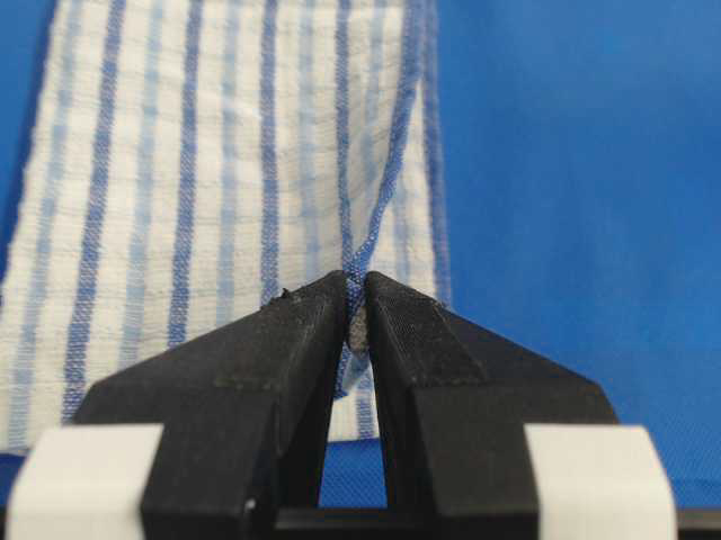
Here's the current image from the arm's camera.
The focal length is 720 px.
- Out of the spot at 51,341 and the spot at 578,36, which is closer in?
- The spot at 51,341
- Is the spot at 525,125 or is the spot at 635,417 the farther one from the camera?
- The spot at 525,125
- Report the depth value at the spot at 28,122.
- 9.4 in
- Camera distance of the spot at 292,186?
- 9.7 in
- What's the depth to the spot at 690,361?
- 9.8 in
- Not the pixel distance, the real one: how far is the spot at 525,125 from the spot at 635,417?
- 4.5 in
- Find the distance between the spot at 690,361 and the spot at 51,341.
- 8.3 in
